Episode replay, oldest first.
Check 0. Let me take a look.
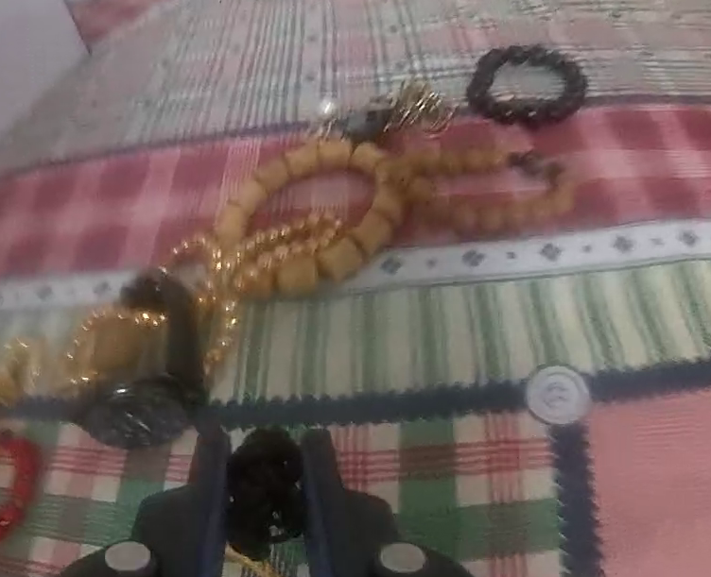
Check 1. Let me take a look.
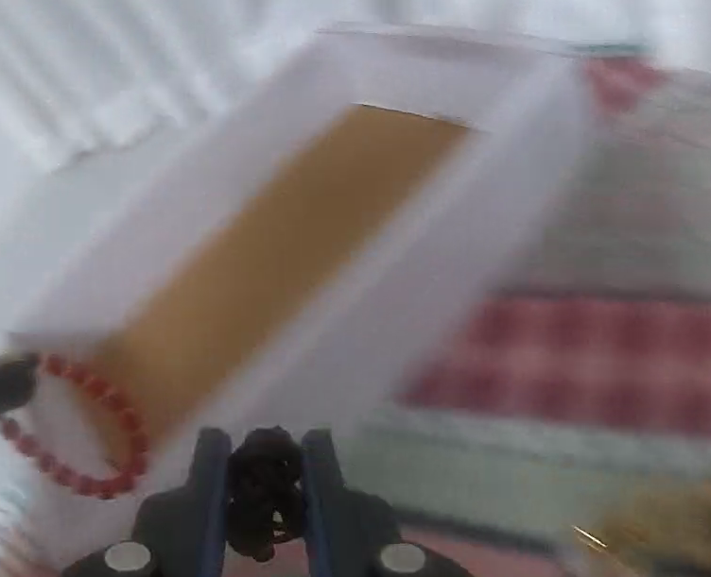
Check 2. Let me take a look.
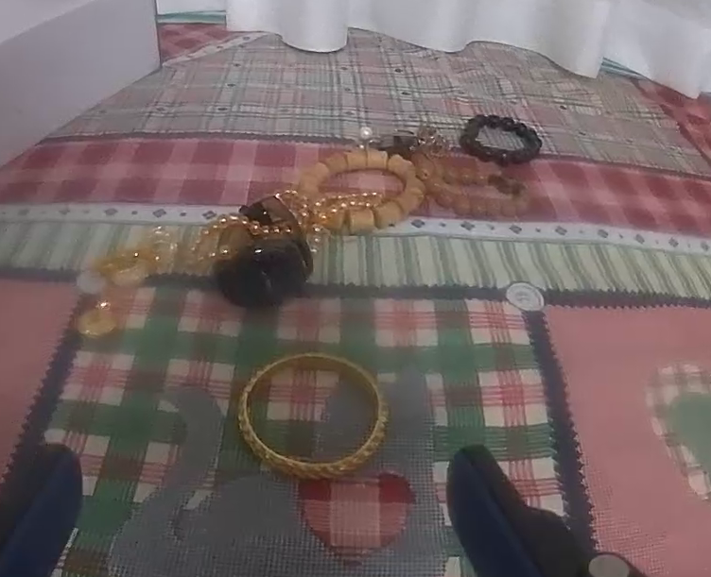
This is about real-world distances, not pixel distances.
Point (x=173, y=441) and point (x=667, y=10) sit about 681 millimetres from each other.
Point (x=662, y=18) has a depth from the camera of 567 millimetres.
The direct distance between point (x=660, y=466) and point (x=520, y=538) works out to 209 millimetres.
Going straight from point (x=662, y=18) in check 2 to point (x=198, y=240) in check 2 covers 596 millimetres.
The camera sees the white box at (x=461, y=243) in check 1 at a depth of 365 millimetres.
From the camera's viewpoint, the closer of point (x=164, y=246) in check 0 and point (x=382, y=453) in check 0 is point (x=382, y=453) in check 0.
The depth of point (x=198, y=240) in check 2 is 332 millimetres.
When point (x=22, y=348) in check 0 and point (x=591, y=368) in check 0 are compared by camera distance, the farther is point (x=22, y=348) in check 0.
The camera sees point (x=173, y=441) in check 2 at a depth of 240 millimetres.
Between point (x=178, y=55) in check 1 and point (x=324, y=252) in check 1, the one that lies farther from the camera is point (x=178, y=55) in check 1.
